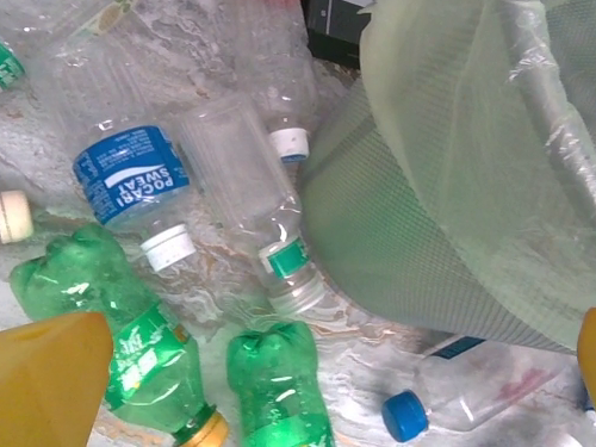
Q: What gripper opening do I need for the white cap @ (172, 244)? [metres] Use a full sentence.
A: The physical width of the white cap @ (172, 244) comes out to 0.029 m.
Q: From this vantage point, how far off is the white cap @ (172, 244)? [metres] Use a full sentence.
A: The white cap @ (172, 244) sits 0.303 m from the camera.
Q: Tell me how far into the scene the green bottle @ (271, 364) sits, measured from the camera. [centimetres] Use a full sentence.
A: The distance between the lens and the green bottle @ (271, 364) is 30.0 cm.
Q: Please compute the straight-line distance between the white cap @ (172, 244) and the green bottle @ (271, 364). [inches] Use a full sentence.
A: In the real scene, the white cap @ (172, 244) and the green bottle @ (271, 364) are separated by 3.9 in, point to point.
